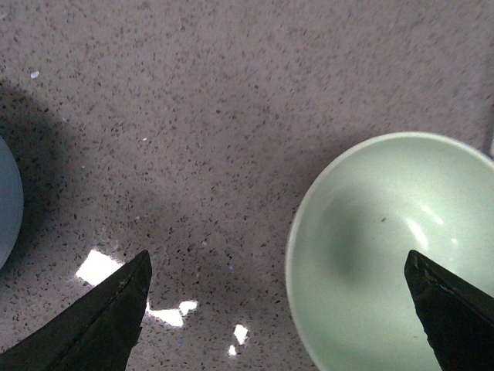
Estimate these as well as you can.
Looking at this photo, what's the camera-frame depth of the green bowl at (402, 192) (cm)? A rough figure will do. 18 centimeters
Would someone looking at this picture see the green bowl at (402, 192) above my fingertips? Yes
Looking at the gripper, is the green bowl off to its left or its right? Right
